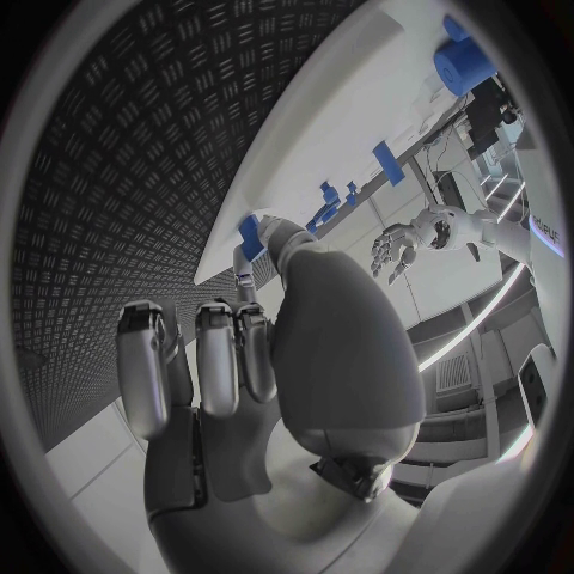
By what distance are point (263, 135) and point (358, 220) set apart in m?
1.53

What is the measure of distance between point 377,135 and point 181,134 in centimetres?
13.8

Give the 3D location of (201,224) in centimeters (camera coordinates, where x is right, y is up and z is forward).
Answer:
(-5.2, 3.3, 9.5)

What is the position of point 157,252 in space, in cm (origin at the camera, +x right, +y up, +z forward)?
(-7.6, 1.7, 8.1)

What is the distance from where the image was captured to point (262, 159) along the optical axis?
69 millimetres

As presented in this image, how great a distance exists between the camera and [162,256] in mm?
88

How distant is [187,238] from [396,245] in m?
0.52

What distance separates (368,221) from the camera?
1312 mm

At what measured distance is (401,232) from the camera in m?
0.39

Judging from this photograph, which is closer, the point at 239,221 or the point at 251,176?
the point at 251,176

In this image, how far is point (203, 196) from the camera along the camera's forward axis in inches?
3.02

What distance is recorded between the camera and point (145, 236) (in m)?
0.06

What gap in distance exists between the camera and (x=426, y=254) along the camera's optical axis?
1132 mm

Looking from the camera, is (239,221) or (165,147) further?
(239,221)

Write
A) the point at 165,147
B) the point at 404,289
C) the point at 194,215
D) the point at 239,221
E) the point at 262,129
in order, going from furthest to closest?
the point at 404,289 → the point at 239,221 → the point at 194,215 → the point at 262,129 → the point at 165,147

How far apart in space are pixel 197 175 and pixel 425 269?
174.9 cm

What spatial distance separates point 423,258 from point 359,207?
2.385 feet

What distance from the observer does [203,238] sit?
11.1cm

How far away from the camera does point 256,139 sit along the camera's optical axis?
0.07 metres

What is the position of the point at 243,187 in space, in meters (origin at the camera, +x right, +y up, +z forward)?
(-0.021, 0.044, 0.081)

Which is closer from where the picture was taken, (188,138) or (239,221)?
(188,138)

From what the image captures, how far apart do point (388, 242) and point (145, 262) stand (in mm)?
531

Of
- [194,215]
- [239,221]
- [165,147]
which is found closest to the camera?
[165,147]
